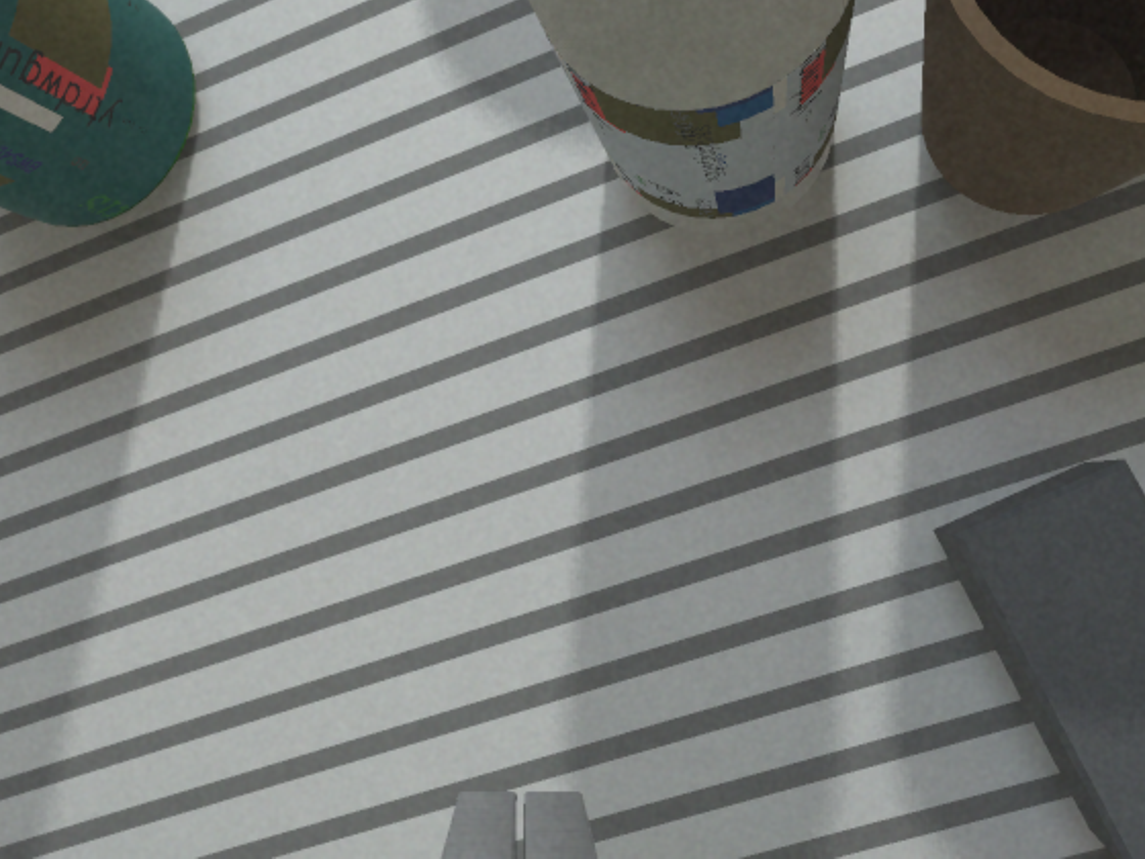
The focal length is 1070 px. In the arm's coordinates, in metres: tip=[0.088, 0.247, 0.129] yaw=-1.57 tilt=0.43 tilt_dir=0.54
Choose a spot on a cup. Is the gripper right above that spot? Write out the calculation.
Cup: at (1076, 15)
Where the gripper would land: (627, 682)
Gap right in the picture ≈ 0.100 m
Gap up in the picture ≈ 0.147 m
Picture right, in the arm's axes = (cos(yaw), sin(yaw)) = (cos(-1.57), sin(-1.57)) = (0.001, -1.000)
Picture up, in the arm's axes = (-sin(yaw), cos(yaw)) = (1.000, 0.001)
Move = gap right * picture right + gap up * picture up = 0.100 * (0.001, -1.000) + 0.147 * (1.000, 0.001) = (0.147, -0.100) m
Target = tip + move = (0.088, 0.247) + (0.147, -0.100) = (0.235, 0.147) m
Distance to move = sqrt(0.147^2 + (-0.100)^2) = 0.178 m
Lined up (within 0.02 m)? 0.178 >= 0.02, so no
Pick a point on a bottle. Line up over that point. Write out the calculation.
Bottle: at (698, 27)
Where the gripper would land: (627, 682)
Gap right in the picture ≈ 0.025 m
Gap up in the picture ≈ 0.108 m
Picture right, in the arm's axes = (cos(yaw), sin(yaw)) = (cos(-1.57), sin(-1.57)) = (0.001, -1.000)
Picture up, in the arm's axes = (-sin(yaw), cos(yaw)) = (1.000, 0.001)
Move = gap right * picture right + gap up * picture up = 0.025 * (0.001, -1.000) + 0.108 * (1.000, 0.001) = (0.108, -0.025) m
Target = tip + move = (0.088, 0.247) + (0.108, -0.025) = (0.196, 0.222) m
Distance to move = sqrt(0.108^2 + (-0.025)^2) = 0.111 m
Lined up already (within 0.02 m)? 0.111 >= 0.02, so no
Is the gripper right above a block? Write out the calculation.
Block: at (1096, 645)
Where the gripper would land: (627, 682)
Gap right in the picture ≈ 0.092 m
Gap up in the picture ≈ 0.016 m
Picture right, in the arm's axes = (cos(yaw), sin(yaw)) = (cos(-1.57), sin(-1.57)) = (0.001, -1.000)
Picture up, in the arm's axes = (-sin(yaw), cos(yaw)) = (1.000, 0.001)
Move = gap right * picture right + gap up * picture up = 0.092 * (0.001, -1.000) + 0.016 * (1.000, 0.001) = (0.016, -0.092) m
Target = tip + move = (0.088, 0.247) + (0.016, -0.092) = (0.104, 0.155) m
Distance to move = sqrt(0.016^2 + (-0.092)^2) = 0.093 m
Lined up (within 0.02 m)? 0.093 >= 0.02, so no
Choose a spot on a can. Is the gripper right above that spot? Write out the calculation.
Can: at (25, 60)
Where the gripper would land: (627, 682)
Gap right in the picture ≈ -0.116 m
Gap up in the picture ≈ 0.131 m
Picture right, in the arm's axes = (cos(yaw), sin(yaw)) = (cos(-1.57), sin(-1.57)) = (0.001, -1.000)
Picture up, in the arm's axes = (-sin(yaw), cos(yaw)) = (1.000, 0.001)
Move = gap right * picture right + gap up * picture up = -0.116 * (0.001, -1.000) + 0.131 * (1.000, 0.001) = (0.131, 0.116) m
Target = tip + move = (0.088, 0.247) + (0.131, 0.116) = (0.219, 0.363) m
Distance to move = sqrt(0.131^2 + 0.116^2) = 0.175 m
Lined up (within 0.02 m)? 0.175 >= 0.02, so no
